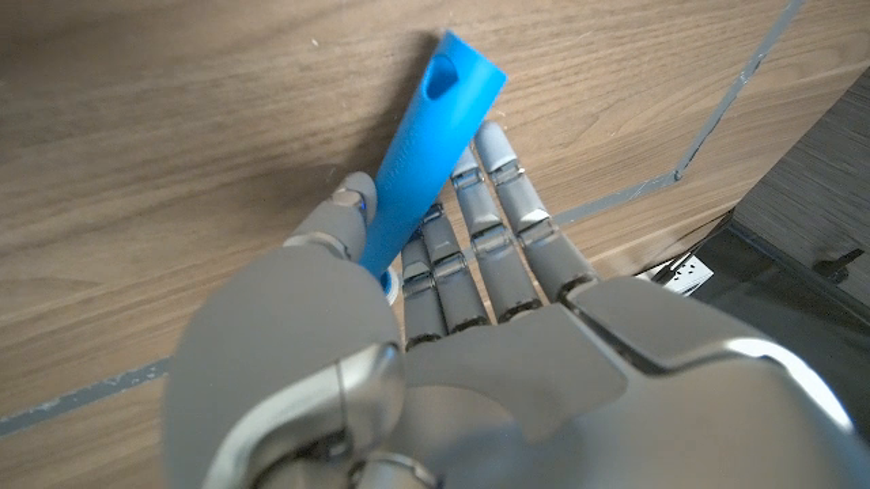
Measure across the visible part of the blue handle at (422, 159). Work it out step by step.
Physical size ≈ 2.4 cm
Endpoints: (391, 143), (449, 173)
Apparent size = √((449 − 391)² + (173 − 143)²) = 65 px
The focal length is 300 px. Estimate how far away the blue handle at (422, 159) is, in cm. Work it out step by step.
Distance from the camera = focal length × physical size / apparent size = 300 × 2.4 / 65 = 11.1 cm
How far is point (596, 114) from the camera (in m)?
0.18
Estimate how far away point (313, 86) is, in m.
0.12
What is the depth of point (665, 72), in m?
0.18
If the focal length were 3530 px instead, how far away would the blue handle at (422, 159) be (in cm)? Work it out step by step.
Distance from the camera = focal length × physical size / apparent size = 3530 × 2.4 / 65 = 130.3 cm
